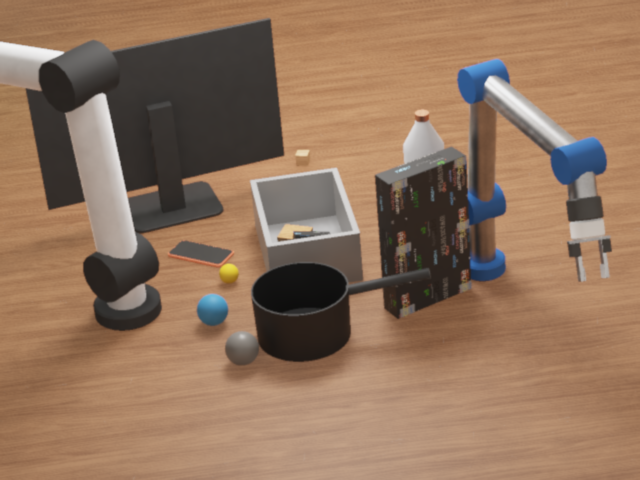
From the viewpoint of this photo, the phone at (201, 253) is 12.2 feet away.
The segment joining the phone at (201, 253) and the monitor at (175, 122) has a length of 1.1 feet.
The distance from the camera to the surface at (563, 249) is 11.9 feet.
distance from the surface at (354, 254) to the surface at (145, 383) is roughly 1.8 feet
